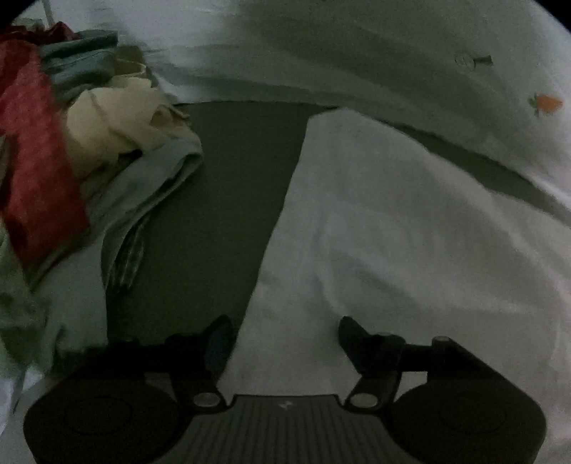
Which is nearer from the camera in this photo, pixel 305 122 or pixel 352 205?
pixel 352 205

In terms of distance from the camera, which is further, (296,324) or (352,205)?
(352,205)

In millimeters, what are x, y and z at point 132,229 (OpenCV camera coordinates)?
(-136, -26, 198)

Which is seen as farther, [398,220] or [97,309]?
[398,220]

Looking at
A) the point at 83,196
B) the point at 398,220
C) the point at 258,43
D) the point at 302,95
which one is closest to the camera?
the point at 83,196

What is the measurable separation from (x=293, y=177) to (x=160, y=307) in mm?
162

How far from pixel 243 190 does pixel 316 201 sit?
0.230 ft

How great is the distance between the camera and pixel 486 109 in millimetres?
247

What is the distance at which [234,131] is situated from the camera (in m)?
0.30

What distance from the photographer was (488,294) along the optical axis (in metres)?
0.17

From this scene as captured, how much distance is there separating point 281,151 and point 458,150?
261mm

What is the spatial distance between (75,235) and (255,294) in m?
0.14

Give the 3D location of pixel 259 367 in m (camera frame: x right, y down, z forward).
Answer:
(-0.019, 0.066, 0.150)

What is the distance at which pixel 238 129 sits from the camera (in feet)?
1.00

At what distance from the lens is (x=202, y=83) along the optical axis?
33.4 centimetres

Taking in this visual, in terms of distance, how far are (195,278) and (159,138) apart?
13.8 centimetres

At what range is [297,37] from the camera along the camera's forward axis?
0.26m

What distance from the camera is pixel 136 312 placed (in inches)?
6.47

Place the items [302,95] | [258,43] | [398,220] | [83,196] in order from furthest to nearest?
[302,95], [258,43], [398,220], [83,196]

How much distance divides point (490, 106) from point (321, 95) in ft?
0.82

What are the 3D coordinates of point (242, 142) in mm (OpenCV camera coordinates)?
(-57, -137, 286)

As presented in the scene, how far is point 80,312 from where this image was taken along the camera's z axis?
118 mm

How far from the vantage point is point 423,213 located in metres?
0.21
